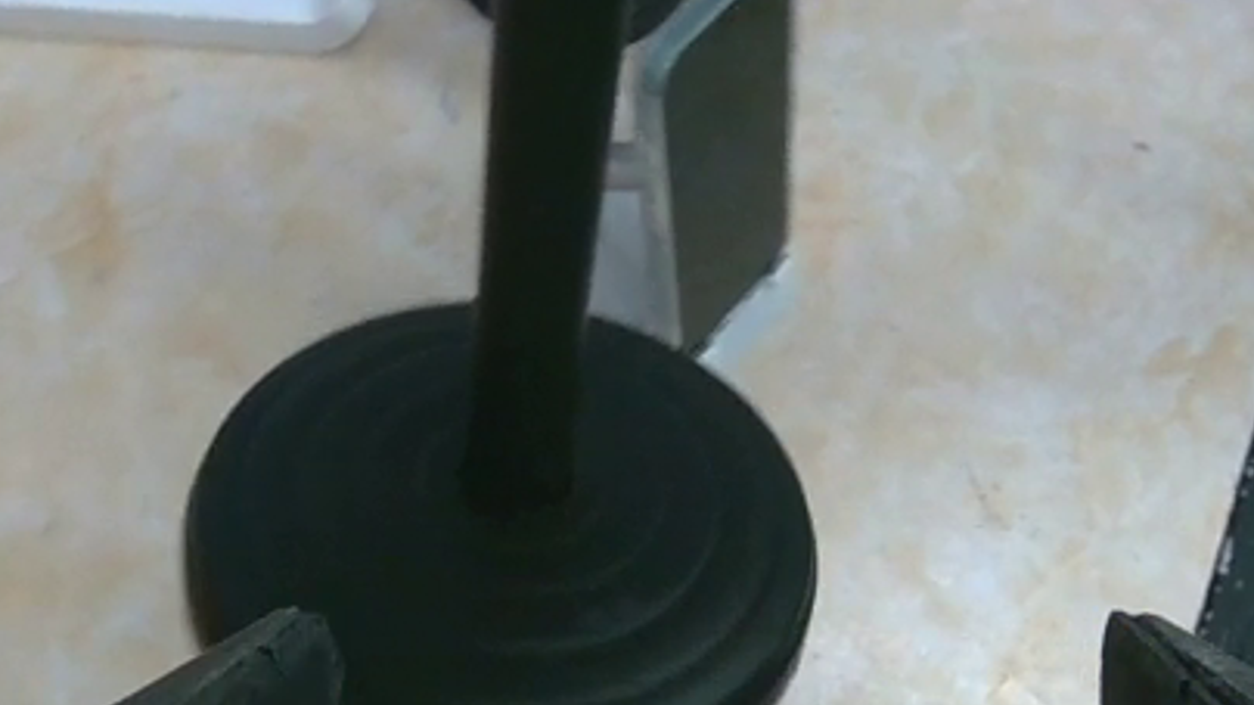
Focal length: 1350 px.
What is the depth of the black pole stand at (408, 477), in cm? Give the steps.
True size ≈ 10.5 cm
Opposite edges: (195, 491), (784, 455)
Size in the image = √((784 - 195)² + (491 - 455)²) = 590 px
Depth = focal length × true size / size in the image = 1350 × 10.5 / 590 = 24.0 cm
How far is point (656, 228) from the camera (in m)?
0.437
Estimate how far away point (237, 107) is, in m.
0.539
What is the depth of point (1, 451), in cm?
47.5
